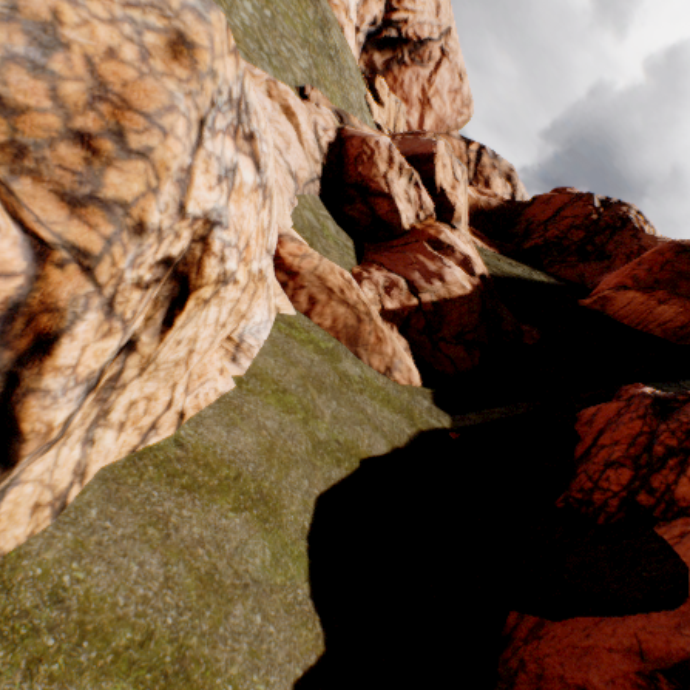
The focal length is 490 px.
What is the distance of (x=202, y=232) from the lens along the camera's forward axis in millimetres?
7104

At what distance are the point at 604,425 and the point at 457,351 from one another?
7.04m

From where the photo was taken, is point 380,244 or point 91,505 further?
point 380,244

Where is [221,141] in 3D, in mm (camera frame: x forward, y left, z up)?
(6747, 1694, 2845)

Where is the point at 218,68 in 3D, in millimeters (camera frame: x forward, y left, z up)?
(6411, 1680, 3707)

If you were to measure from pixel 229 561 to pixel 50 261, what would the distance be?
5734mm

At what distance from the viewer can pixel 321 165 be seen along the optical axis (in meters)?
24.4

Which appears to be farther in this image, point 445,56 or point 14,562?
point 445,56

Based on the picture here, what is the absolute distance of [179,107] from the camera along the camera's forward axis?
5.97m

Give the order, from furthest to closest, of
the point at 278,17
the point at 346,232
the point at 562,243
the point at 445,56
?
the point at 445,56 > the point at 562,243 > the point at 278,17 > the point at 346,232

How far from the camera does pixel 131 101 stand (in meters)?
5.60

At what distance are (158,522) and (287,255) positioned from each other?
30.9 ft

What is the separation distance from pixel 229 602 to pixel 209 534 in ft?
3.57

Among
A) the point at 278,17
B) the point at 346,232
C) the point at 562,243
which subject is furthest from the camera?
the point at 562,243

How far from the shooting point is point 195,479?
9302 mm

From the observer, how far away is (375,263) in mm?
22277

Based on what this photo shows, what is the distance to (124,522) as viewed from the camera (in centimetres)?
809

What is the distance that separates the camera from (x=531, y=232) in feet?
151

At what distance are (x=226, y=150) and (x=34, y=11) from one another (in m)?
2.50

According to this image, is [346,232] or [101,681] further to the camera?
[346,232]

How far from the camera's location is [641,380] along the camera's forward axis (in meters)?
18.1

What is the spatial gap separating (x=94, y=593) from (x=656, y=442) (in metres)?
12.1

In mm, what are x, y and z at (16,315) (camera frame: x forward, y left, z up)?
(5077, 3161, 322)
